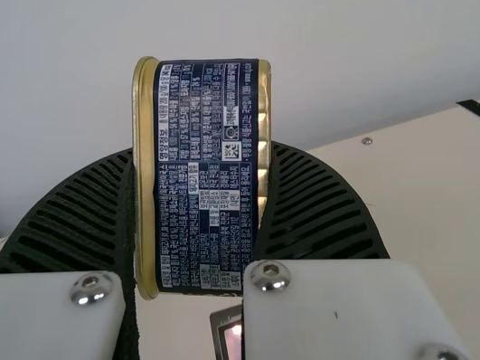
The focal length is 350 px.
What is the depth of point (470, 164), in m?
0.40
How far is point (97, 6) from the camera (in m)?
0.39
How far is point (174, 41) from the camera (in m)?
0.43
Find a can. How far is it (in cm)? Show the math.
Pixel: (202, 138)
Opposite edges: (201, 61), (201, 294)
Span in pixels = 294 - 61 = 233 px
Physical span ~ 7.7 cm
Depth = focal length * physical span / span in pixels = 350 * 7.7 / 233 = 11.6 cm
